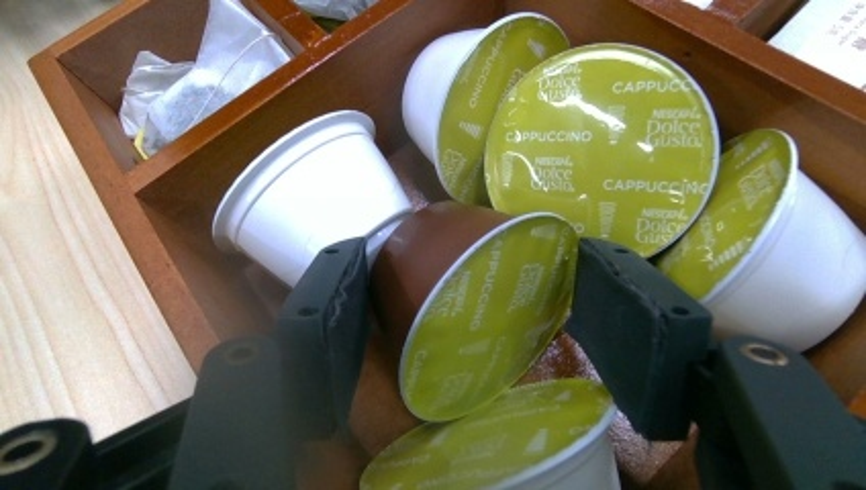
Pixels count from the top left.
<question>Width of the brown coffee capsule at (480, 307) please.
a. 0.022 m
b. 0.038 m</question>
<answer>b.</answer>
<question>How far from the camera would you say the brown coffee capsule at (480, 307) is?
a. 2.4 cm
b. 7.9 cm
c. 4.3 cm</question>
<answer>b.</answer>
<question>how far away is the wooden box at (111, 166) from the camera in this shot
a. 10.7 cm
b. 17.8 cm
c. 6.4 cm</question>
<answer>a.</answer>
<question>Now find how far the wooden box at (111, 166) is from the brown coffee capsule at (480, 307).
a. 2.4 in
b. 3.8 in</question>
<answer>b.</answer>
